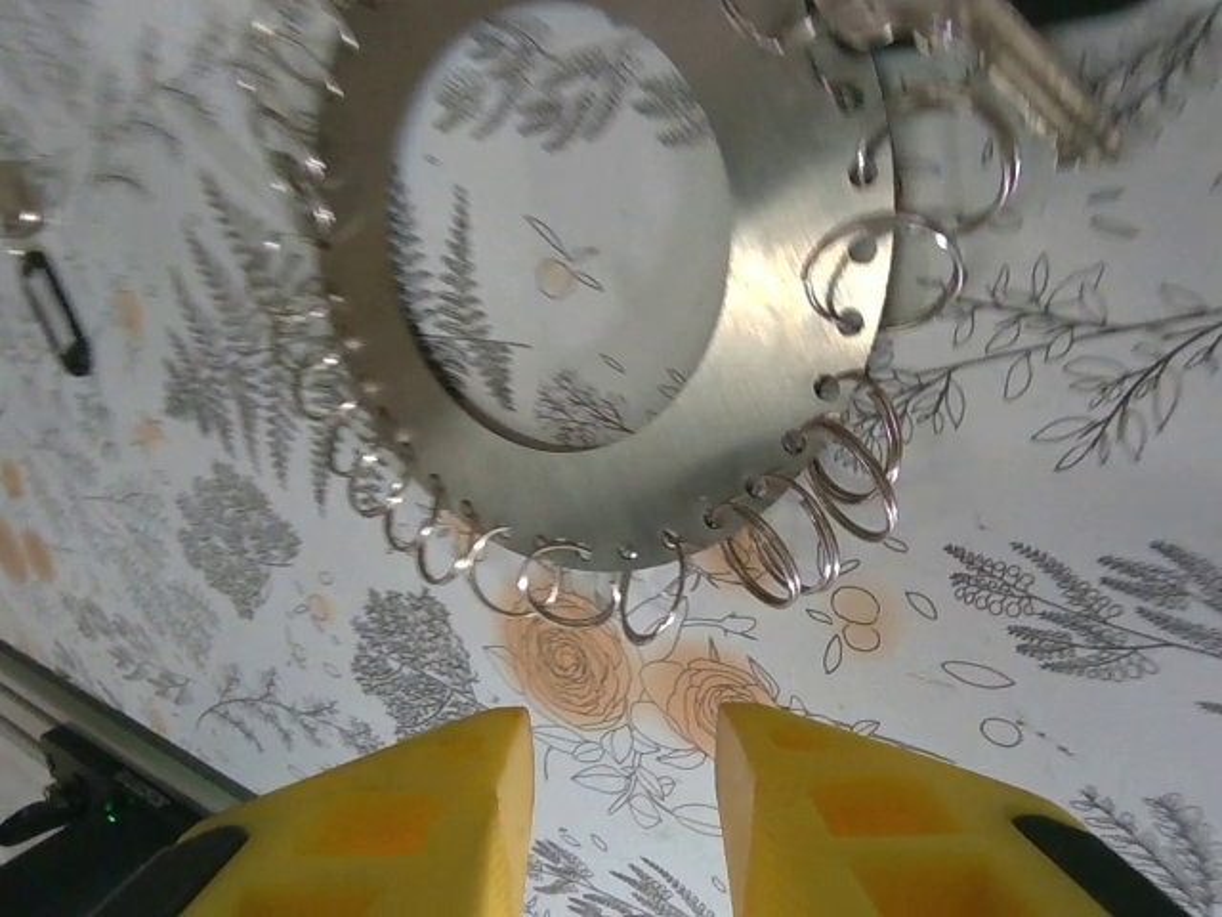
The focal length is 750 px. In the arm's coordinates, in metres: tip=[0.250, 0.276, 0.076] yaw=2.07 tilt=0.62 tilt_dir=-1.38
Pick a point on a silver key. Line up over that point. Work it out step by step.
Silver key: pixel (1016, 58)
Where the gripper would land: (800, 573)
Offset right in the image: about 0.029 m
Offset up in the image: about 0.084 m
Image right, in the arm's axes = (cos(yaw), sin(yaw)) = (cos(2.07), sin(2.07)) = (-0.479, 0.878)
Image up, in the arm's axes = (-sin(yaw), cos(yaw)) = (-0.878, -0.479)
Move = offset right * image right + offset up * image up = 0.029 * (-0.479, 0.878) + 0.084 * (-0.878, -0.479) = (-0.088, -0.015) m
Goal = tip + move = (0.250, 0.276) + (-0.088, -0.015) = (0.162, 0.261) m
Length of the move = sqrt((-0.088)^2 + (-0.015)^2) = 0.089 m
Already lined up (within 0.02 m)? 0.089 >= 0.02, so no
